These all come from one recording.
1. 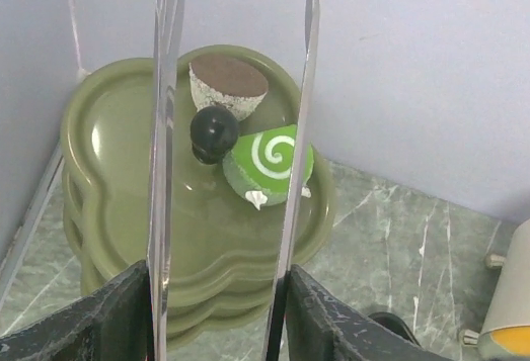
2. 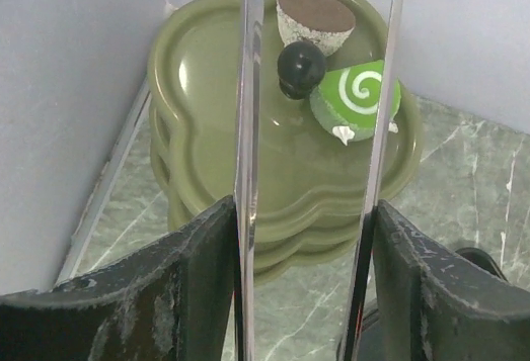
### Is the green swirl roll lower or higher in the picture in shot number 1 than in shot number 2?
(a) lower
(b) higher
a

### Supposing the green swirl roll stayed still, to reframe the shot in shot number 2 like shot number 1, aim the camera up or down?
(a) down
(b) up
b

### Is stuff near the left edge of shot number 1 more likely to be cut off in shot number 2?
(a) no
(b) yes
a

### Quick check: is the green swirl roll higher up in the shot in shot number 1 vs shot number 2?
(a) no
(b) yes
a

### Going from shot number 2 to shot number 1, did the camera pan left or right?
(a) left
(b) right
b

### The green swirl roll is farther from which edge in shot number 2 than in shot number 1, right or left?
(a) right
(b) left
b

